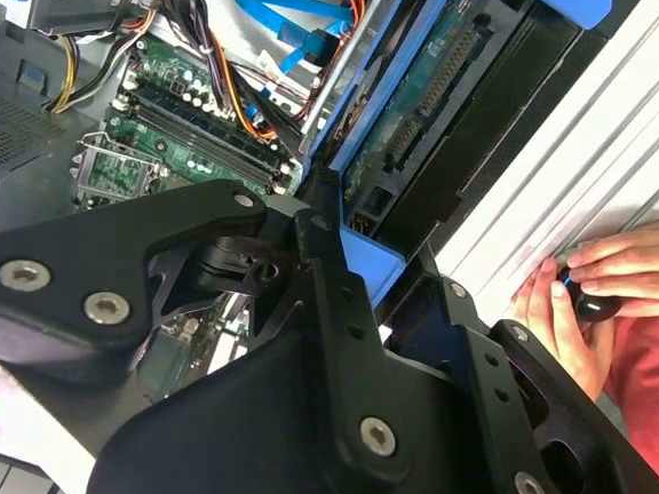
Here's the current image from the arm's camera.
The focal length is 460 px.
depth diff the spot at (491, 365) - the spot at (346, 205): -51 mm
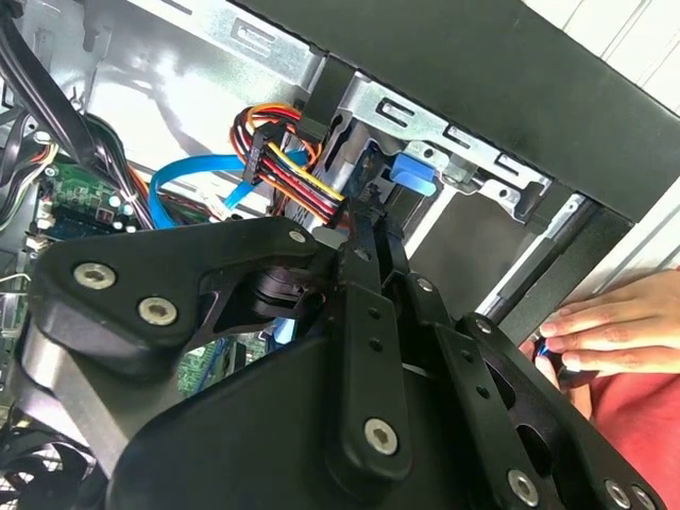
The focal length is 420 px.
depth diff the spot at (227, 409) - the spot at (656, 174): -84 mm
